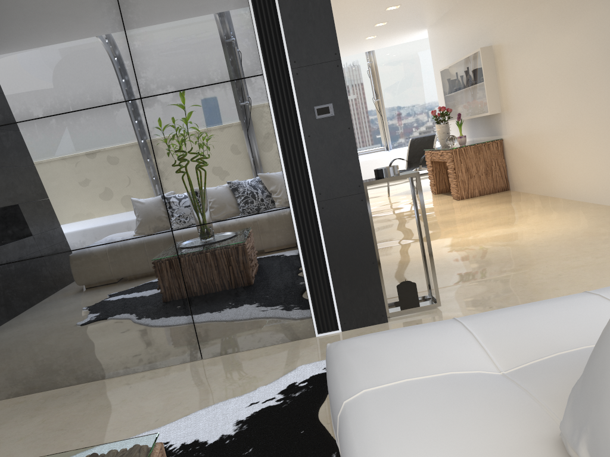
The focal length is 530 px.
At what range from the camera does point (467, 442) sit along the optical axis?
3.51ft

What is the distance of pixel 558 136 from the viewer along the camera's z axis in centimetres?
600

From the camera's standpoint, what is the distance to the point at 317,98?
3.04 m

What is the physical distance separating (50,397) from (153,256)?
40.3 inches

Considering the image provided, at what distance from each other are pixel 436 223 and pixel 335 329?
3311 millimetres

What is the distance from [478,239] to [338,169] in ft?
7.85

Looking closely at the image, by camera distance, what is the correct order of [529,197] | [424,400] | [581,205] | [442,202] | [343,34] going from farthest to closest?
[343,34] → [442,202] → [529,197] → [581,205] → [424,400]

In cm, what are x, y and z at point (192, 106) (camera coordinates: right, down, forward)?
(-64, -70, 302)

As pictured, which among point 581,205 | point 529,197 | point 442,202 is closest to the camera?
point 581,205

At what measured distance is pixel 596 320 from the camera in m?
1.54

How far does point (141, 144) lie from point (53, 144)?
494mm

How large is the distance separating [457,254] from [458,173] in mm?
3282

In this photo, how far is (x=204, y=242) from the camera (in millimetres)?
3130

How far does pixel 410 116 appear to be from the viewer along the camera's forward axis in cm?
1275

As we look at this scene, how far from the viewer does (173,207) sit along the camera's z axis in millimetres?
3092

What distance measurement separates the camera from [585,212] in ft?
17.1

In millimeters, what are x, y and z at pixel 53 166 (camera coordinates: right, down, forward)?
(-1445, -354, 3034)

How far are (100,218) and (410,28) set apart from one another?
313 inches

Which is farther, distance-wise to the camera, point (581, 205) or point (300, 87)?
point (581, 205)

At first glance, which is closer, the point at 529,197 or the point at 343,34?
the point at 529,197

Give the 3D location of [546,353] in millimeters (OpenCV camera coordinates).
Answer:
(654, 338, 1430)

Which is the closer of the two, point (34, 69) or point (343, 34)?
point (34, 69)

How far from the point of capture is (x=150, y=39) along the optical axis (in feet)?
9.71
